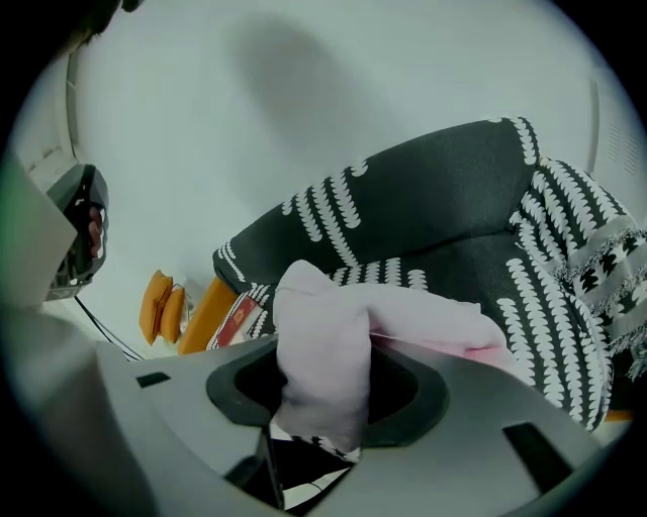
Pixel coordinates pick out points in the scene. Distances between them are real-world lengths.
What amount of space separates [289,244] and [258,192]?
23.3cm

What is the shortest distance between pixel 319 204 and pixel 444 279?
40.4 cm

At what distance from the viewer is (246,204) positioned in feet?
1.843

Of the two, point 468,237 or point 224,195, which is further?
point 224,195

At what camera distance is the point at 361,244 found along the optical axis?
0.477m

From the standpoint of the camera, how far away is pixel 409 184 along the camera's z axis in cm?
33.6

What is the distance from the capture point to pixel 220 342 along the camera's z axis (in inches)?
22.63

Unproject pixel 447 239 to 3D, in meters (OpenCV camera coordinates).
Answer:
(0.345, -0.053, 0.369)

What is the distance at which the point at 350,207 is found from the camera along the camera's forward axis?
16.41 inches

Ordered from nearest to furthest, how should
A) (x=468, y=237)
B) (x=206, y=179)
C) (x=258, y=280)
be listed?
(x=468, y=237) → (x=206, y=179) → (x=258, y=280)

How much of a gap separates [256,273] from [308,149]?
63.2 cm

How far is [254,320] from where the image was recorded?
622 millimetres

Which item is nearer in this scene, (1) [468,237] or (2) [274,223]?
(1) [468,237]

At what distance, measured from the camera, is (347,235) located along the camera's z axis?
470 millimetres

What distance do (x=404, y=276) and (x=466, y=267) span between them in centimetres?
17.0

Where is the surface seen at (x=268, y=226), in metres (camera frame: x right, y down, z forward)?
(-0.228, -0.125, 0.570)

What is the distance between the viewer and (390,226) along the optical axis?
41.0 cm
